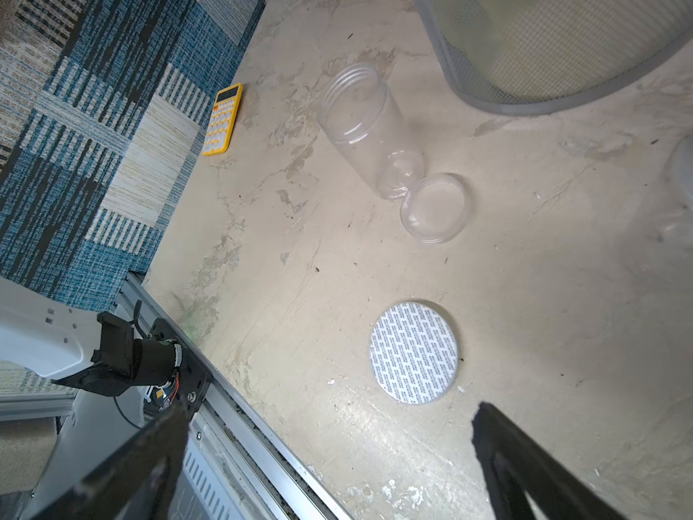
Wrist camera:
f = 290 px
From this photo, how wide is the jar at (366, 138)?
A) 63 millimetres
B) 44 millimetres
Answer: A
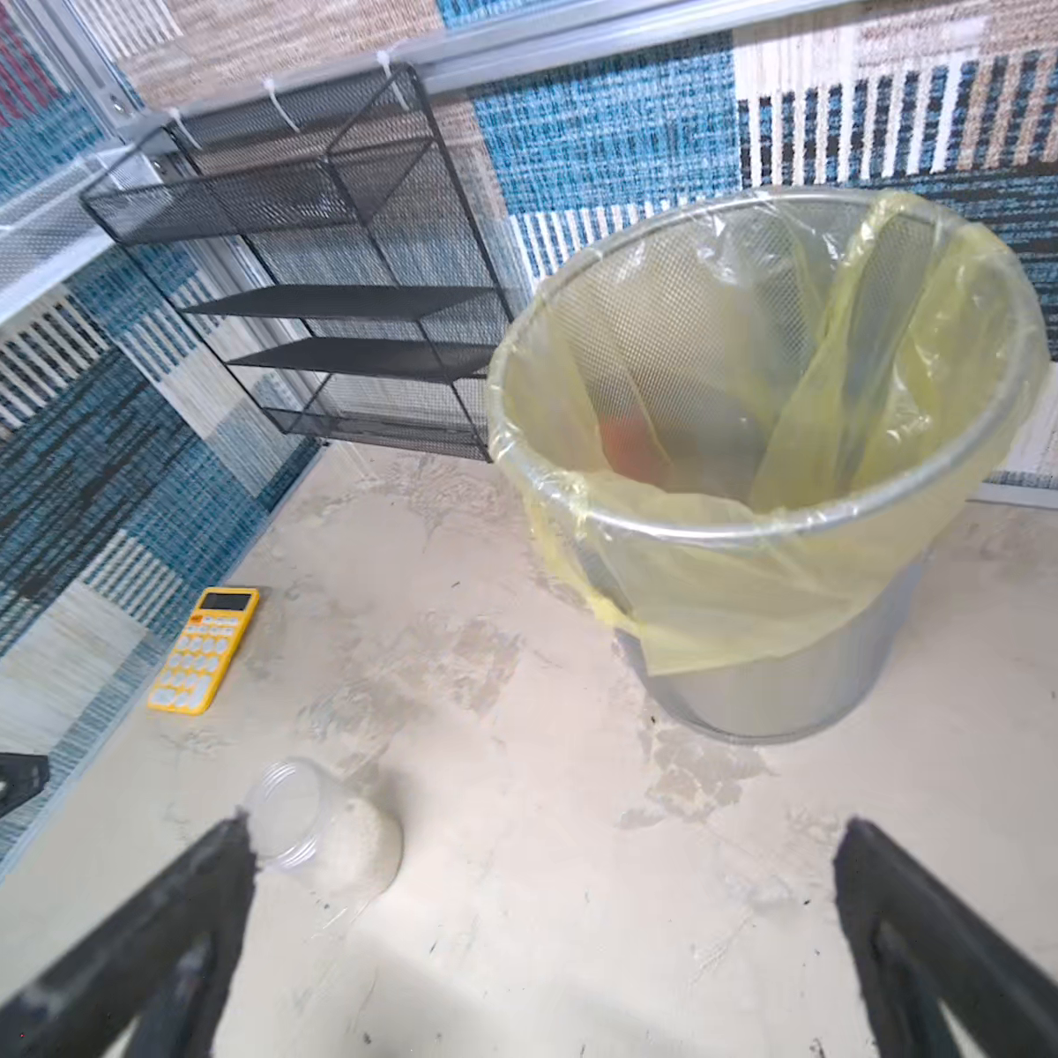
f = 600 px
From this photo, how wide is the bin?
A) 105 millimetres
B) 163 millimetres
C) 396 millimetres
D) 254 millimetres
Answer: D
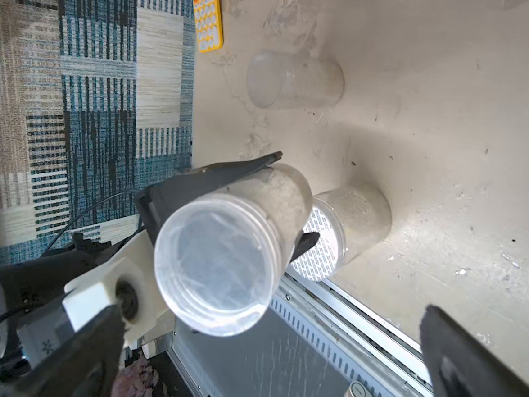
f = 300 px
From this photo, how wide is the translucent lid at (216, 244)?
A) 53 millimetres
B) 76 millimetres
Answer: A
